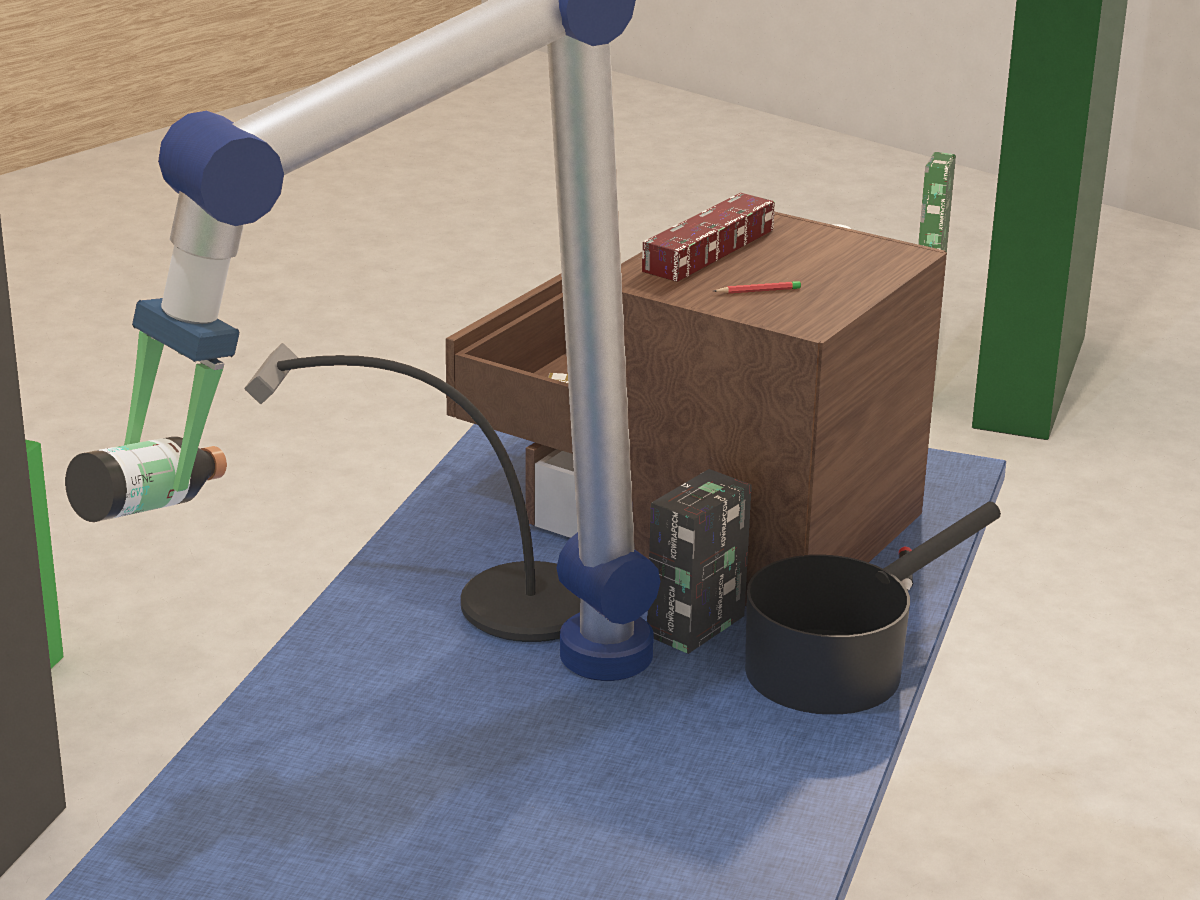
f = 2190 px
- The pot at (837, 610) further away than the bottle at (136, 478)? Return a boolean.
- true
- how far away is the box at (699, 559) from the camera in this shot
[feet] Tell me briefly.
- 7.6 feet or so.
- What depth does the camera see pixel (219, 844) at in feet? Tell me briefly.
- I'd say 6.7 feet.
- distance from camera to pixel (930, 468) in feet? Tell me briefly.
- About 9.1 feet.
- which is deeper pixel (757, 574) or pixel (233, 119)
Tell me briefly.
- Pixel (233, 119) is farther.
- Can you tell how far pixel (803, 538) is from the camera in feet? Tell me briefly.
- About 7.8 feet from the camera.
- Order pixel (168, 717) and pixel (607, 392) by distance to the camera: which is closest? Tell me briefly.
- It's pixel (607, 392).
